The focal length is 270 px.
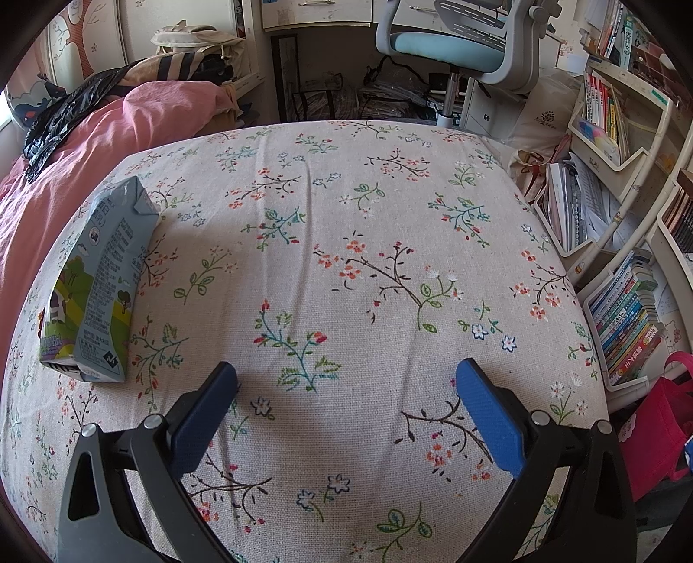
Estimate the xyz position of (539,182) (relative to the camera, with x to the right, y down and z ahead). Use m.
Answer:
(0.612, -0.344, 0.626)

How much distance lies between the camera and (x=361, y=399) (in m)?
0.10

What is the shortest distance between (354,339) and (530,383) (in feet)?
0.30

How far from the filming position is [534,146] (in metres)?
0.58

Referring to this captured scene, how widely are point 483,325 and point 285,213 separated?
0.454 ft

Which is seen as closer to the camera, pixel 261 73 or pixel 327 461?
pixel 327 461

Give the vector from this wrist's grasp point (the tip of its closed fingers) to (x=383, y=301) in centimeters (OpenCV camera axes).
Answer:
(1.7, -3.2, 0.2)

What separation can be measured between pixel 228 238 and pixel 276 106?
3.848ft

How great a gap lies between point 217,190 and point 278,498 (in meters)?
0.21

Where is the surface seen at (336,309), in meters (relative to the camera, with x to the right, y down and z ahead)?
(-0.005, 0.009, 0.129)

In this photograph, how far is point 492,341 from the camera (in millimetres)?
117

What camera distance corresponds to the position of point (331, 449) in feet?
0.30

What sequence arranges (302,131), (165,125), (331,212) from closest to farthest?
1. (331,212)
2. (302,131)
3. (165,125)

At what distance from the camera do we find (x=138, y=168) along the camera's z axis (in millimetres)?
229

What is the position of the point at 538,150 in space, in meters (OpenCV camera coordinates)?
(0.605, -0.445, 0.588)

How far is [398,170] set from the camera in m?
0.20

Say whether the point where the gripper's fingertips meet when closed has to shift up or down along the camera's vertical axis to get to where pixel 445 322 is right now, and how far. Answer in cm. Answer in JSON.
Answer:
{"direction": "up", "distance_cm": 2.1}

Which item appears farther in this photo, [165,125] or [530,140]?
[530,140]

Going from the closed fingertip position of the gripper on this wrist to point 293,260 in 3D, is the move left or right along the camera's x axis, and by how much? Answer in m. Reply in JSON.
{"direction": "left", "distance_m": 0.031}

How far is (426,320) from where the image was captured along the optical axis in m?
0.12

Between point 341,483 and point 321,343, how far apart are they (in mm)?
63

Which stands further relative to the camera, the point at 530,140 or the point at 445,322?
the point at 530,140

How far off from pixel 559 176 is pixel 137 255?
0.90 metres

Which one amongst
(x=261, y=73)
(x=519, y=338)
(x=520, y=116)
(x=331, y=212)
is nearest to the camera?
(x=519, y=338)

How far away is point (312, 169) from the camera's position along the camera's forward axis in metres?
0.20

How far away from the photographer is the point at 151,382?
0.10m

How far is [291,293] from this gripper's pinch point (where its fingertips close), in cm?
4.6
